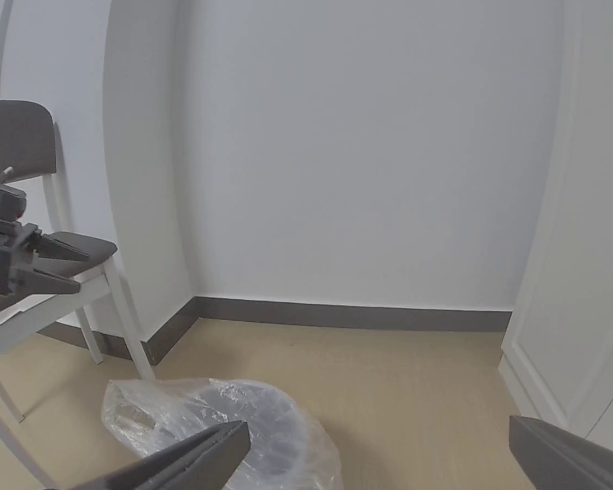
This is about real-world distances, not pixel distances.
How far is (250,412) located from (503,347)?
2.271 feet

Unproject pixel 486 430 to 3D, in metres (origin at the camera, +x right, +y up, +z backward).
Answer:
(0.415, -0.443, -0.496)

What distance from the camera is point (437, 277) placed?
33.39 inches

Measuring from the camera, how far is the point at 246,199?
0.903 metres

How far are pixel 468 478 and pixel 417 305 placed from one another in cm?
57.1

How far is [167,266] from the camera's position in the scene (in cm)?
91.2

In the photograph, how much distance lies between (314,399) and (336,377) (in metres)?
0.100

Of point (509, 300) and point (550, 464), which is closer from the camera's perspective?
point (550, 464)

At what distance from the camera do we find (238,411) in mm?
411

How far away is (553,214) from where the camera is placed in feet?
1.571

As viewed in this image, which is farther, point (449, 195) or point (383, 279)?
point (383, 279)

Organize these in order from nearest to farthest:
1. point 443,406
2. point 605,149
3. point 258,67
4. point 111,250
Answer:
point 605,149 → point 111,250 → point 443,406 → point 258,67

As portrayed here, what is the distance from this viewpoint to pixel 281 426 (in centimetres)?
36.4

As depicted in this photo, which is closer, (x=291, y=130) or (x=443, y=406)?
(x=443, y=406)

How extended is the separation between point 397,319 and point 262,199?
59.6 cm

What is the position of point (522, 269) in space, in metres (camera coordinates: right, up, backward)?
(0.713, -0.066, -0.769)

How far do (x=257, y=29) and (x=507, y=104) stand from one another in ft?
2.445

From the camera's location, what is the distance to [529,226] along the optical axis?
2.382 feet

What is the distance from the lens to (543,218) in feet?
1.677

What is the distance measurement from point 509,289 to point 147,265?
1.165 meters

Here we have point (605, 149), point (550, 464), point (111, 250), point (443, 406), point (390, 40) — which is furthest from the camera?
point (390, 40)

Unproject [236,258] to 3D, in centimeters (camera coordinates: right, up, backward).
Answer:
(-23.8, -4.4, -97.5)

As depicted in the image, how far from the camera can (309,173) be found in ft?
2.750
